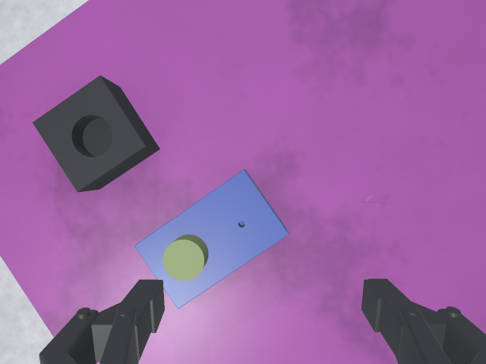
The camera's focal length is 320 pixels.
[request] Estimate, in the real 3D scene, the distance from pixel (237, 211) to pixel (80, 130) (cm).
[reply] about 13.8 cm
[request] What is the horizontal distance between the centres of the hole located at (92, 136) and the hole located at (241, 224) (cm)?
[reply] about 13.0 cm
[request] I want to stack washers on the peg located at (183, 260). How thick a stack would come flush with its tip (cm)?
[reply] about 1.8 cm
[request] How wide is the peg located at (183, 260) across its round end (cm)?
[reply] about 3.0 cm
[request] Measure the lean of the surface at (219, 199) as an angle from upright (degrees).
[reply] about 90 degrees
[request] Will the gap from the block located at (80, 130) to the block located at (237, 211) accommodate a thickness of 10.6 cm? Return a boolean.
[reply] false
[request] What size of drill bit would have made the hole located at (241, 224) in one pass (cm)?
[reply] about 0.5 cm
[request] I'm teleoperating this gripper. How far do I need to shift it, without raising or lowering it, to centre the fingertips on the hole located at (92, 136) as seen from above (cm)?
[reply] about 15.2 cm
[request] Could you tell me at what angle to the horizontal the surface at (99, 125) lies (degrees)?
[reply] about 0 degrees
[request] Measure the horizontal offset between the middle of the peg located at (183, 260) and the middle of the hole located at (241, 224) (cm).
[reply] about 4.7 cm
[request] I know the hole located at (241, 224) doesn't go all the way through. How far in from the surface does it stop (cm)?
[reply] about 1.0 cm
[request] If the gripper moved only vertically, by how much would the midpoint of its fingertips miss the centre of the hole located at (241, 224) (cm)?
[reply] about 2.2 cm
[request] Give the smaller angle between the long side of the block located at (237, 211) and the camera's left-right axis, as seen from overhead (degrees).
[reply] about 35 degrees
